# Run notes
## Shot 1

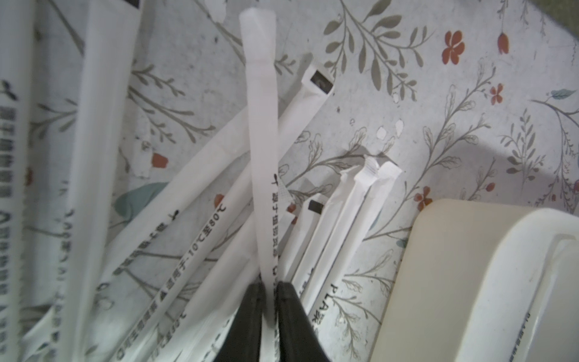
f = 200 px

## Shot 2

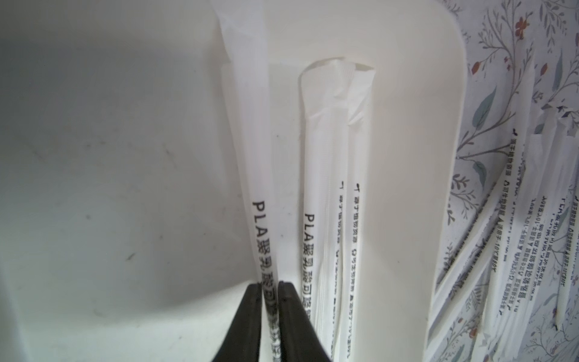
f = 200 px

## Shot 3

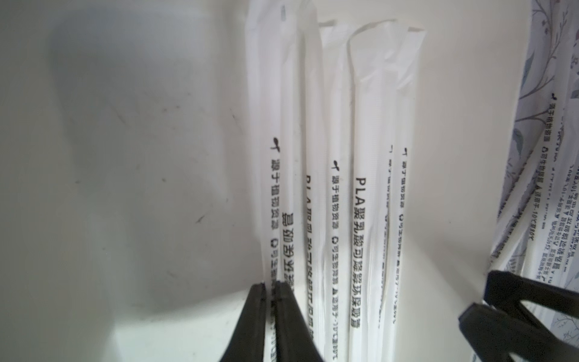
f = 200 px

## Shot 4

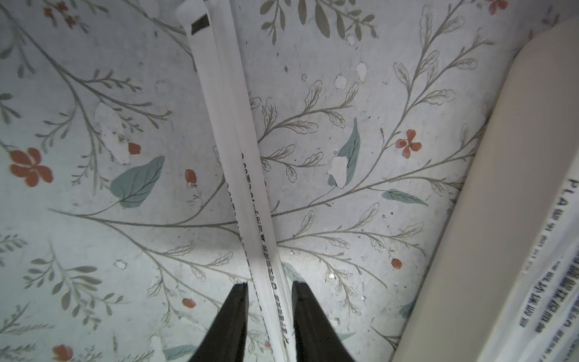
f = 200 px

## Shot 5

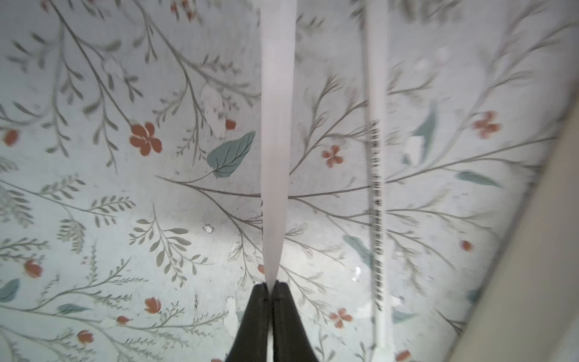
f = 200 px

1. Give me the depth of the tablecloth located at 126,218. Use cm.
~12 cm
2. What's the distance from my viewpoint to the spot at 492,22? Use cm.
~10 cm
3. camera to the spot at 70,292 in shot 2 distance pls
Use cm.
~7 cm
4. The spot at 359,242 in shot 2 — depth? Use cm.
~12 cm
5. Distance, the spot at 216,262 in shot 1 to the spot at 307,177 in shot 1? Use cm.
~6 cm
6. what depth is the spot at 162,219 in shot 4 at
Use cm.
~11 cm
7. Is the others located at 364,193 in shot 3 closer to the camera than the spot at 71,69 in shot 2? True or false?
false
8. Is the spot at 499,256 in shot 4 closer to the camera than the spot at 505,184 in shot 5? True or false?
true
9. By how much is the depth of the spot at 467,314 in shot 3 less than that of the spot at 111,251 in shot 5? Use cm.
3 cm
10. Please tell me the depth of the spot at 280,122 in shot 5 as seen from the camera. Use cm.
~11 cm
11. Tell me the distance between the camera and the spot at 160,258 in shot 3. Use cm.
~8 cm
